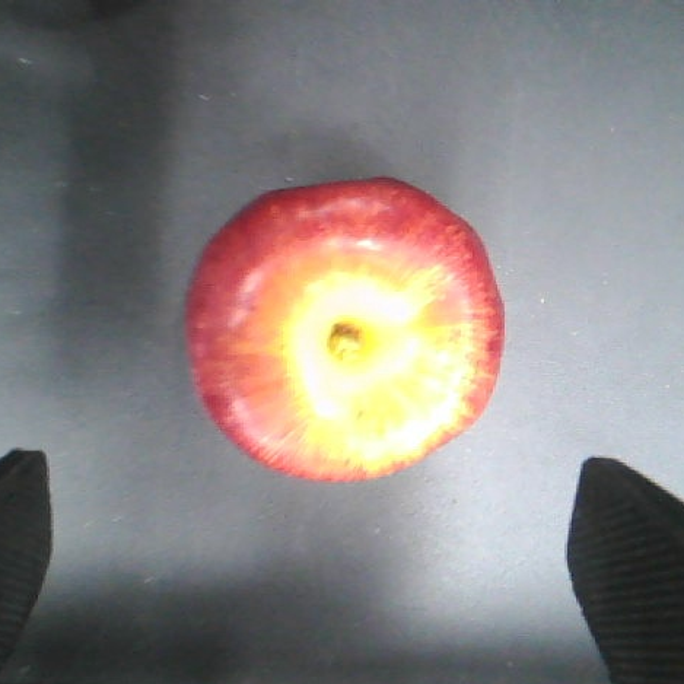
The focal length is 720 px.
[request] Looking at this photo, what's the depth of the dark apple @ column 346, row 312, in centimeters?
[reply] approx. 15.4 cm
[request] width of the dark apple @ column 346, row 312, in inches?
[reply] approx. 2.8 in
